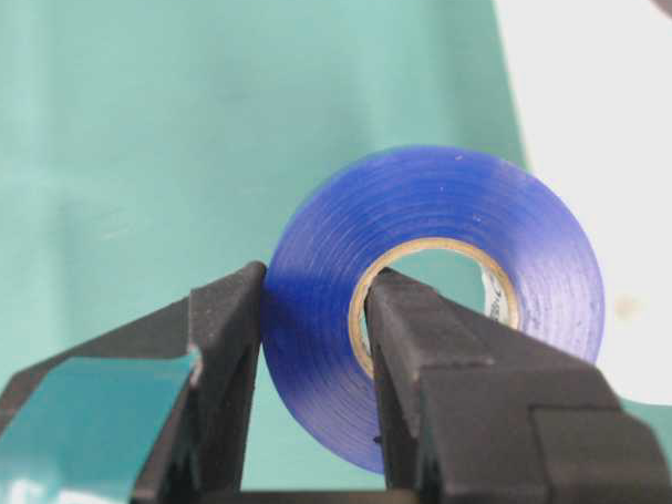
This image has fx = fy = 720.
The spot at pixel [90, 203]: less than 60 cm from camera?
yes
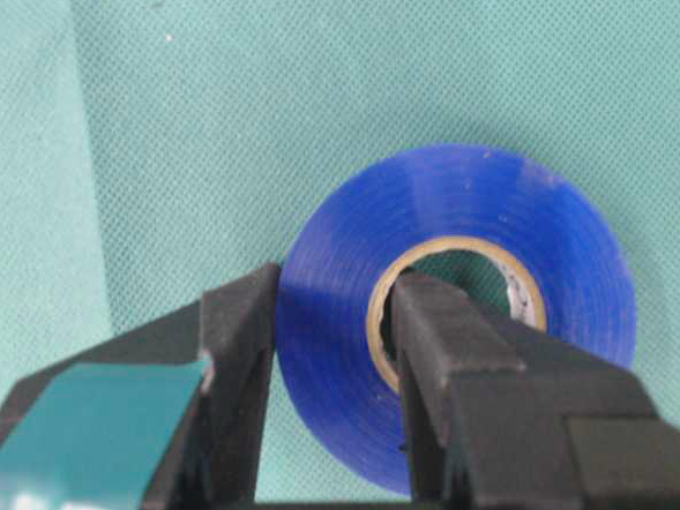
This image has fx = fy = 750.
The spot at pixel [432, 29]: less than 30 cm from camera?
yes
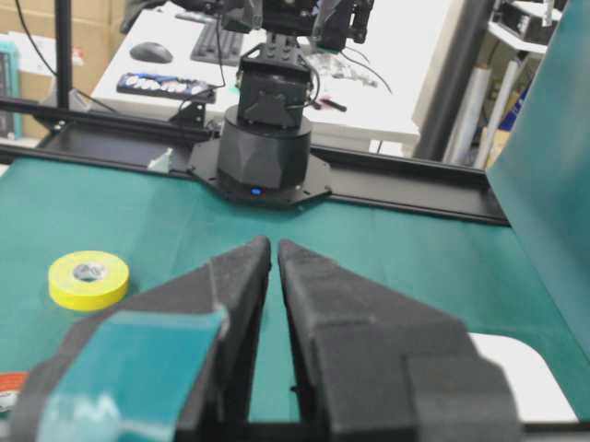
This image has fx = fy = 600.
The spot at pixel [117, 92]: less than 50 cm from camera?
no
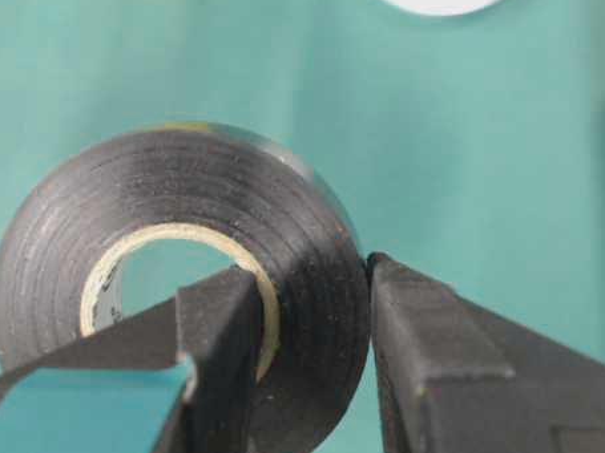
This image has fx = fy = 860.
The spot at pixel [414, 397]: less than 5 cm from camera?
no
